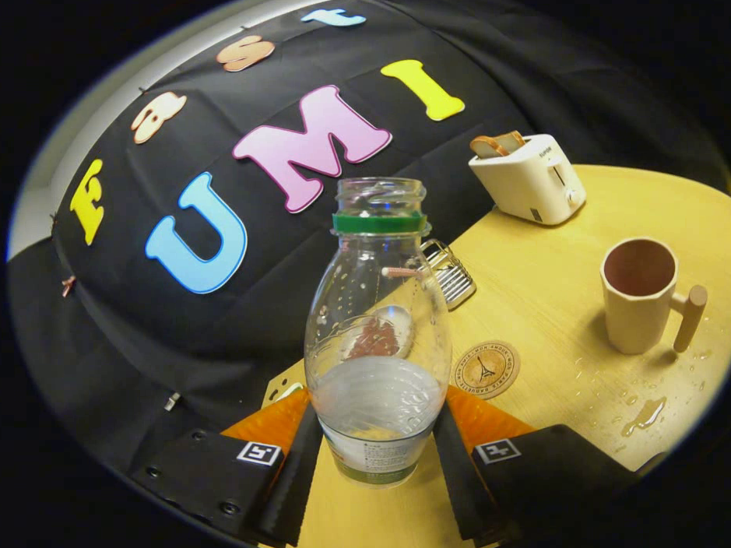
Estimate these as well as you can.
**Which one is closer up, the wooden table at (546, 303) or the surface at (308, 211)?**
wooden table at (546, 303)

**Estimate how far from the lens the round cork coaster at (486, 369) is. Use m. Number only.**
0.285

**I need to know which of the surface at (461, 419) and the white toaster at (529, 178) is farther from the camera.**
white toaster at (529, 178)

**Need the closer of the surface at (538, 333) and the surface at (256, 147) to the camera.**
surface at (538, 333)

